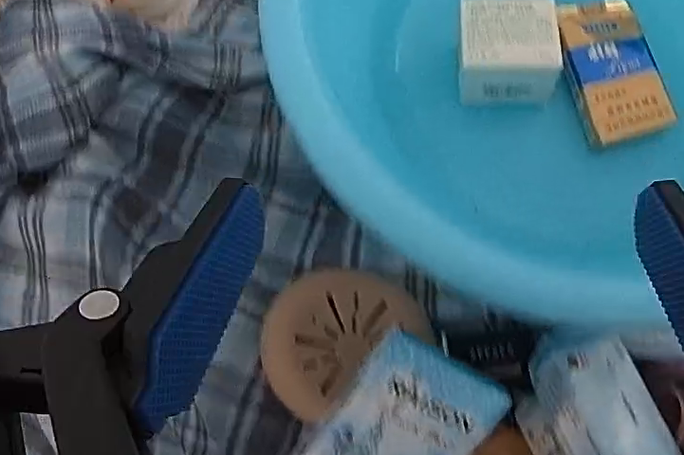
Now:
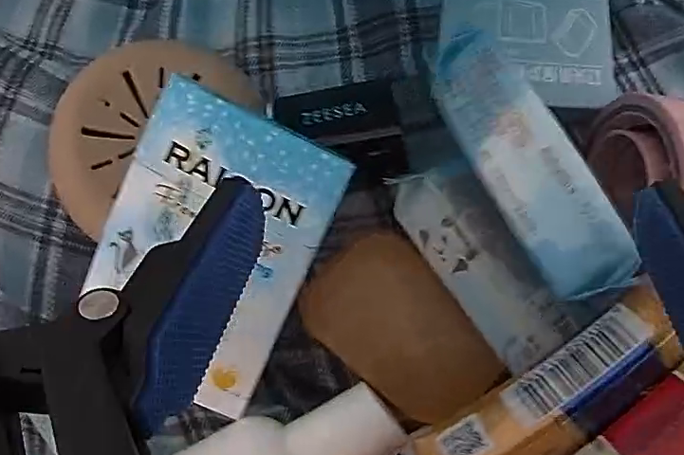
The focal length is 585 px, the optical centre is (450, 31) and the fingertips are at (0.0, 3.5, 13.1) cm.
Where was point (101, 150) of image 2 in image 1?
[310, 353]
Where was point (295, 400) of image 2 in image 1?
out of view
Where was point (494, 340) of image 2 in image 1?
out of view
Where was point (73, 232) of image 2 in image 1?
[270, 402]
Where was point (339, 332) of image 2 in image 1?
out of view
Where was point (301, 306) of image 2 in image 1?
out of view
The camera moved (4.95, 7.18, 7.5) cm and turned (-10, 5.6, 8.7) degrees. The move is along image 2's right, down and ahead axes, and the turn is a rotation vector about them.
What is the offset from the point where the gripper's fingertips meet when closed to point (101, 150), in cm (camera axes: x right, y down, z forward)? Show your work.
Match in image 1: (310, 353)
Lens distortion: too large to triangulate
Depth: about 16.4 cm
Right of the camera: about -11.4 cm
Down from the camera: about 3.9 cm
From the fingertips = (right, down, depth) - fingertips = (-11.4, 3.9, 16.4) - (0.0, 3.5, 13.1) = (-11.4, 0.4, 3.3) cm
Is that point where the fingertips would close? no
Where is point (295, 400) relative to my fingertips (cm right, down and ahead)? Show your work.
Match in image 1: out of view, so can't triangulate
Depth: about 15.0 cm
Right of the camera: about -4.8 cm
Down from the camera: about 11.4 cm
From the fingertips = (right, down, depth) - fingertips = (-4.8, 11.4, 15.0) - (0.0, 3.5, 13.1) = (-4.8, 7.9, 1.9) cm
Is that point where the fingertips would close? no
